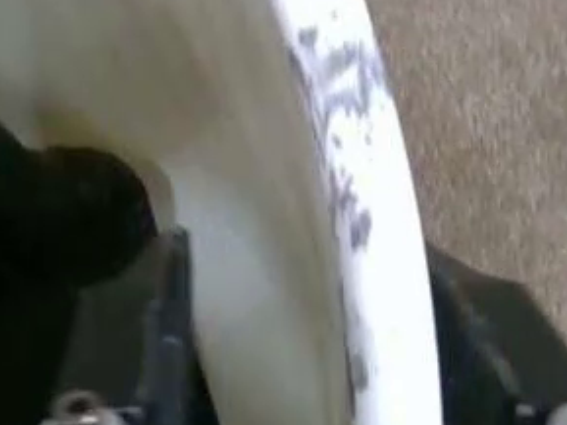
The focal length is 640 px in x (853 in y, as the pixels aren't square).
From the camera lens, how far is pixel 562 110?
34.3 cm

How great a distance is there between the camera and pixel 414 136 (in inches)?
13.82

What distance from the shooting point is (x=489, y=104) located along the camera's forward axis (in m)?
0.348

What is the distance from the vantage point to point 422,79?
0.355 meters

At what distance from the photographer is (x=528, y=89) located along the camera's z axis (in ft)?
1.138

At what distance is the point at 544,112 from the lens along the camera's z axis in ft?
1.128

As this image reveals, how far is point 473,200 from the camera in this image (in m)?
0.342
